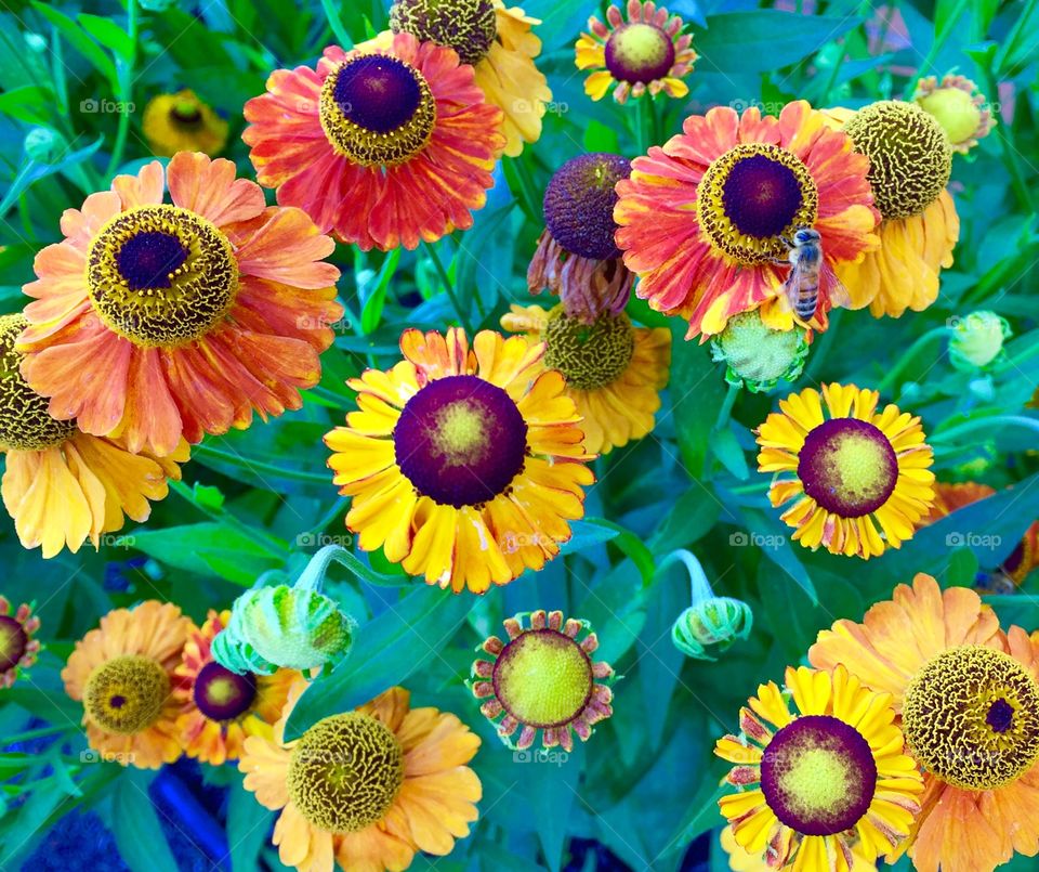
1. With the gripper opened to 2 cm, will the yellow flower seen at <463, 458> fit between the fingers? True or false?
false
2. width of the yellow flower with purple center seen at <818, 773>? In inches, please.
1.1 in wide.
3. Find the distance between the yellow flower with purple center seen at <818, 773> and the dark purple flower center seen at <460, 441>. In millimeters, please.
About 68 mm apart.
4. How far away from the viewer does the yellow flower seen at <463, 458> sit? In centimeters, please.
The depth is 19.1 cm.
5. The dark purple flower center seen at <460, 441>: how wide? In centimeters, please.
I'd estimate 1.8 cm.
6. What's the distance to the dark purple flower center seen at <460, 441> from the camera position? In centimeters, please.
About 19.1 cm.
